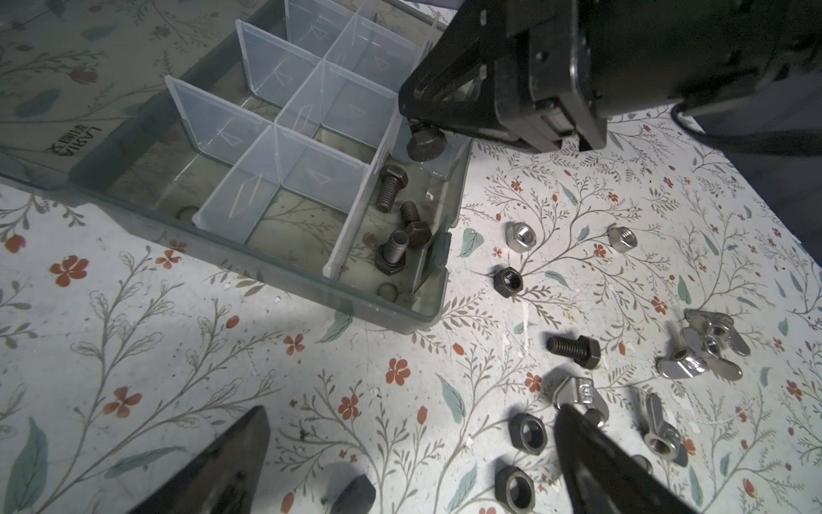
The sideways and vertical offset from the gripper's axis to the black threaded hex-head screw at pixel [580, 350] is 133 mm right and 72 mm down.
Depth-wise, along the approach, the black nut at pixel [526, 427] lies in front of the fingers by 67 mm.
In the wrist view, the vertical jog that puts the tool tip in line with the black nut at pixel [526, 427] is 100 mm down.
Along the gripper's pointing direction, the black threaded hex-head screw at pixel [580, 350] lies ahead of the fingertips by 106 mm.
